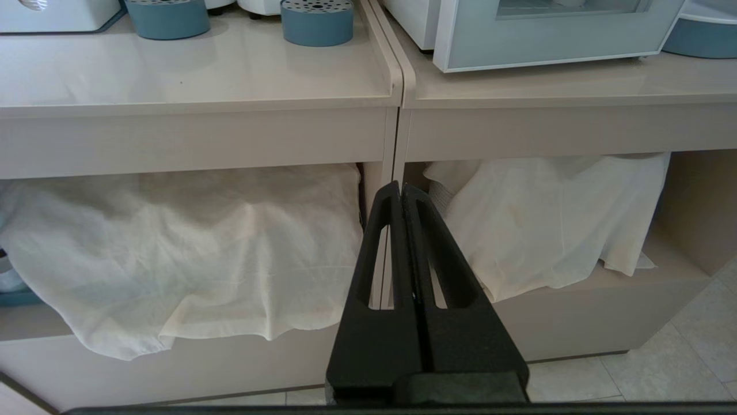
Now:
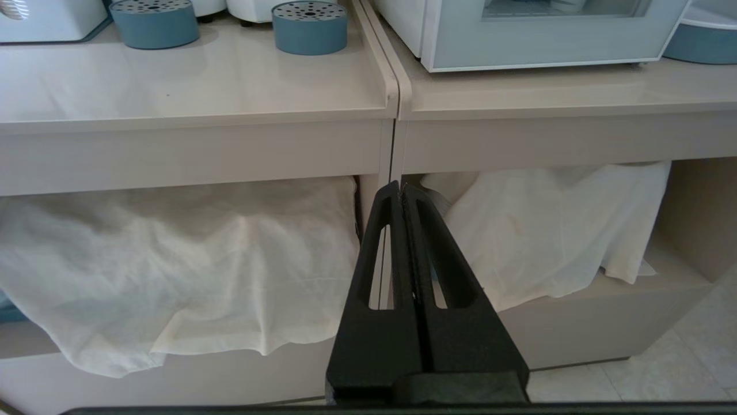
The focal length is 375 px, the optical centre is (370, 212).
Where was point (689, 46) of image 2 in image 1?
[688, 41]
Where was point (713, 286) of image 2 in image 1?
[710, 280]
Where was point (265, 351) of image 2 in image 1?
[270, 337]
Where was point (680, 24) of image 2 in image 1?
[679, 19]
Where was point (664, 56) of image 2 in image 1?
[663, 50]
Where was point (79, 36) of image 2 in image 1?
[94, 26]
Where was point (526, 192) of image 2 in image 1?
[527, 184]
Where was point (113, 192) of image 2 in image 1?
[124, 179]
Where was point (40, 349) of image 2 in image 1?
[52, 331]
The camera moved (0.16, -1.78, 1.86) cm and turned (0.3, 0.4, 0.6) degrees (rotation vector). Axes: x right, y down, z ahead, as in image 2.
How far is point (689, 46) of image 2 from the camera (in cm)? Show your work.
Same point in image 1: (688, 41)
Lens distortion: small
Without the rotation = (688, 41) rotated by (-0.3, -0.4, -0.6) degrees = (681, 41)
Disparity in x = 681 - 689 = -8 px, too small to triangulate
Depth ≈ 60.8 cm
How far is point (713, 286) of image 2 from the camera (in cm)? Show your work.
Same point in image 1: (710, 280)
Lens distortion: small
Without the rotation = (710, 280) rotated by (-0.3, -0.4, -0.6) degrees = (706, 278)
Disparity in y = 278 - 286 = -8 px, too small to triangulate
Depth ≈ 90.8 cm
